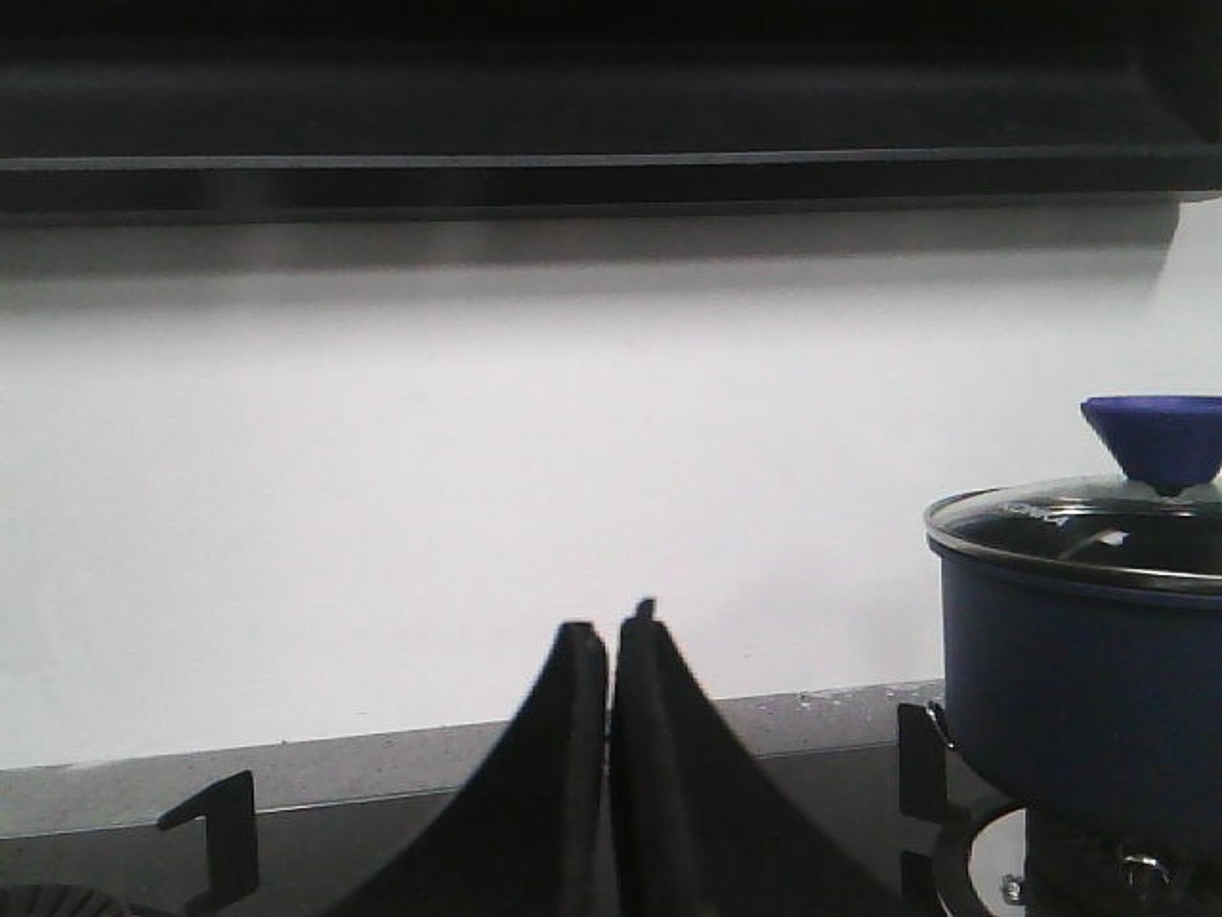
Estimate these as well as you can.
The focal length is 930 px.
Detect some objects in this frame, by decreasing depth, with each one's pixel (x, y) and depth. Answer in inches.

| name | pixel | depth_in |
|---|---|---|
| black range hood | [123, 109] | 19.0 |
| dark blue cooking pot | [1083, 618] | 11.3 |

